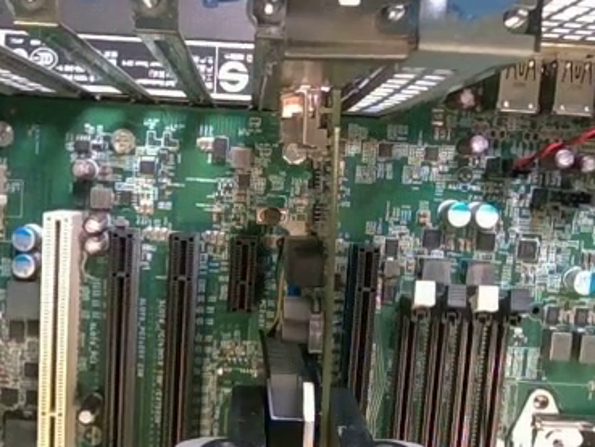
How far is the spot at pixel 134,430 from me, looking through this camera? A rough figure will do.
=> 9 in
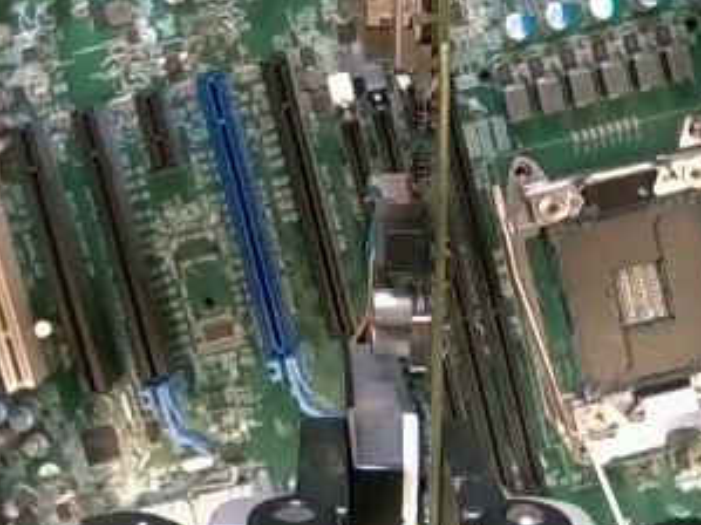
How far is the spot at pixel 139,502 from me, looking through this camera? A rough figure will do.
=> 12 in
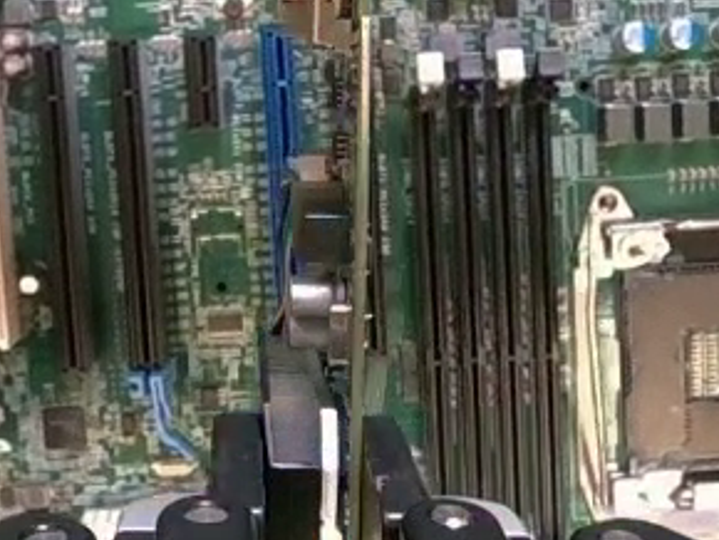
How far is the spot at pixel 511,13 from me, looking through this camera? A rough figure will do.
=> 10 in
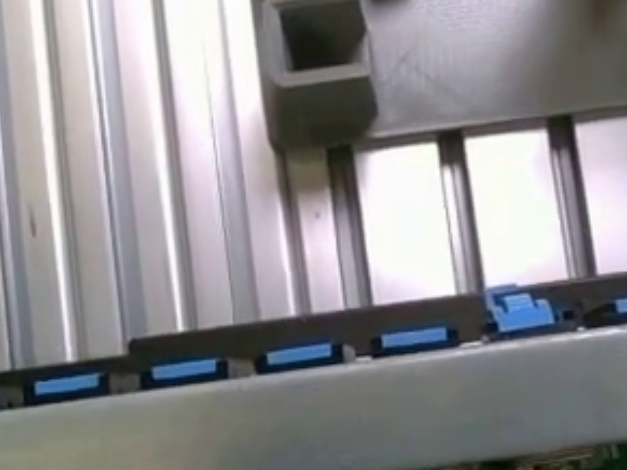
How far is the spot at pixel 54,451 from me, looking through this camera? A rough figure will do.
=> 5 in
